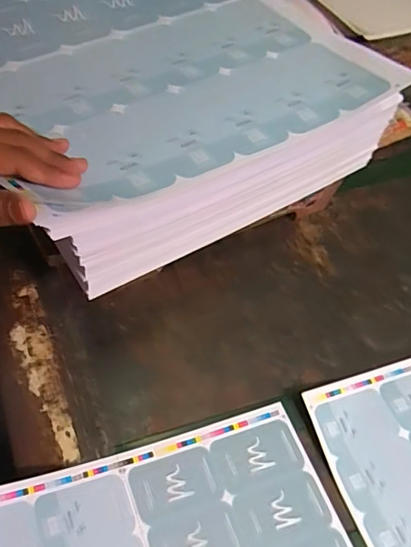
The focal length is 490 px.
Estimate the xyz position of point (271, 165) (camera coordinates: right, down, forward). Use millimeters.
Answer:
(53, -100, 472)

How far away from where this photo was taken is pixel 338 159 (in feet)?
1.83

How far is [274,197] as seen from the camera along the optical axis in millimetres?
534

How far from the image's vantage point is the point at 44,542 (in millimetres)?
424

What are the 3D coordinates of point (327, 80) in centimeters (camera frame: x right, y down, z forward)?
(10.0, -17.2, 46.4)

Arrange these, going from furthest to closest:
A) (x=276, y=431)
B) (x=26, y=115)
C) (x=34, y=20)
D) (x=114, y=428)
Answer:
(x=276, y=431) → (x=114, y=428) → (x=34, y=20) → (x=26, y=115)

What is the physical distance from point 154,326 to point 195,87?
287mm

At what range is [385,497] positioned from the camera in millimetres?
569

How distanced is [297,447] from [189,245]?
254 mm

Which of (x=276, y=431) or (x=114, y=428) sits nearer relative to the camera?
(x=114, y=428)

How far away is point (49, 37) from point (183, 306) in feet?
1.11

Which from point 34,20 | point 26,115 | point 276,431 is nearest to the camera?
point 26,115

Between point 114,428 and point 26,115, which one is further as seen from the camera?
point 114,428

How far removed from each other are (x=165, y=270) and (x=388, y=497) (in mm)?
340

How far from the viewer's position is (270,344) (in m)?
0.63

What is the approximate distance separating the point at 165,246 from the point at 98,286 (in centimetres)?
7.5

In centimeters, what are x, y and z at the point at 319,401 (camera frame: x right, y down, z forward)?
(11.5, 14.0, 58.8)

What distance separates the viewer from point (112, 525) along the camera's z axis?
0.47 m

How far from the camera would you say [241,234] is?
2.261ft

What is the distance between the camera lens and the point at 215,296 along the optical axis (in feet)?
2.07

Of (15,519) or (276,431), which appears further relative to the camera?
(276,431)

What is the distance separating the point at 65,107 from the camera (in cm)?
39.1
